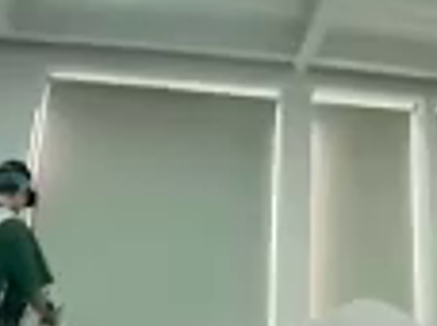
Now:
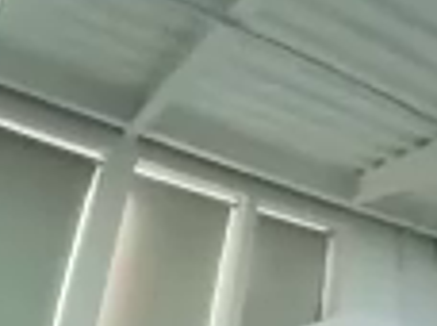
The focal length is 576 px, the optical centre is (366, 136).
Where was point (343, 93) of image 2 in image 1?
out of view
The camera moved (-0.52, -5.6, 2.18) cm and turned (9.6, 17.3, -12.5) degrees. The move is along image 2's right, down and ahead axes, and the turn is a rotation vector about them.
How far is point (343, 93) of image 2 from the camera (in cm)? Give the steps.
In image 1: out of view, so can't triangulate
Depth by eye ≈ 346.5 cm
